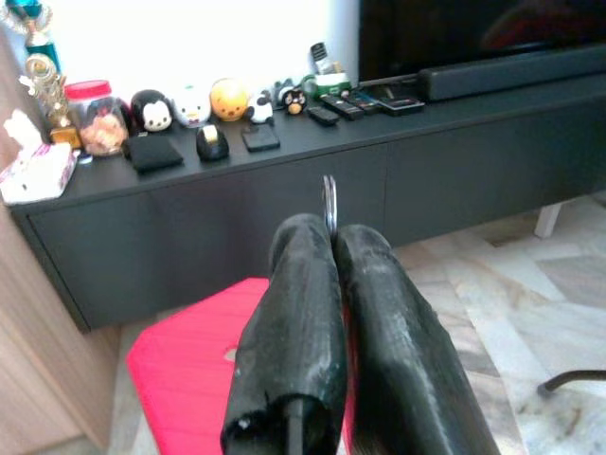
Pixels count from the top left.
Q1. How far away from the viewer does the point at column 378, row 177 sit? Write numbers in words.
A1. Ninety-three centimetres.

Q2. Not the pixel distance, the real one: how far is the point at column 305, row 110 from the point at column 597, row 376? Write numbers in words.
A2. Ninety-three centimetres.

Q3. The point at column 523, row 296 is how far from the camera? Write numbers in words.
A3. One hundred seventeen centimetres.

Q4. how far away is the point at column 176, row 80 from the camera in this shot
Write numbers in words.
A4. One hundred seven centimetres.

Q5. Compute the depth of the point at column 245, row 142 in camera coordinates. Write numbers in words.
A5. Ninety centimetres.

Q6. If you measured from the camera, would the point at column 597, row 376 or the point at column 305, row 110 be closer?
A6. The point at column 597, row 376.

